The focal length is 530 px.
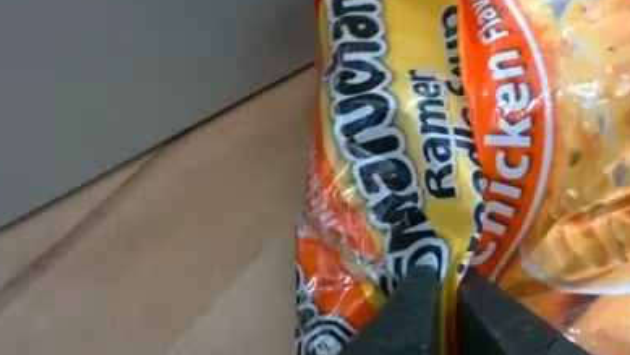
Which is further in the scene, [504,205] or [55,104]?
[55,104]

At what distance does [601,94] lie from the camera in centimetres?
9.5

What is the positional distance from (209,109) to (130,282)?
55 millimetres

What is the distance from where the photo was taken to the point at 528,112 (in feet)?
0.324

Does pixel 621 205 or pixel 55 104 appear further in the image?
pixel 55 104

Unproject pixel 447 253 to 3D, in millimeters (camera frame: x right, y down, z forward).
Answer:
(24, 14, 93)

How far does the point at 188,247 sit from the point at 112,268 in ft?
0.065

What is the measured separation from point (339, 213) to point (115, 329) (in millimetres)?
67

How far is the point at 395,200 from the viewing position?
10.0 centimetres

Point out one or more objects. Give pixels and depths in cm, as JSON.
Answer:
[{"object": "orange chicken packet", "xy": [570, 145], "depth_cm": 9.6}]

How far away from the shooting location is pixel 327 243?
10.9 cm

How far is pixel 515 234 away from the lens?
0.096 meters

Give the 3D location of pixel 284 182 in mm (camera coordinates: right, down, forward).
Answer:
(-8, 1, 151)

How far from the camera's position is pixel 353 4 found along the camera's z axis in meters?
0.125

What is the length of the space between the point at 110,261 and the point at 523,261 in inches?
4.16

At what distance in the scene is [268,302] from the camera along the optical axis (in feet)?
0.433

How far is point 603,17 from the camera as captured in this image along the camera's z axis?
103 mm

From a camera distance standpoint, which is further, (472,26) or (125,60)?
(125,60)
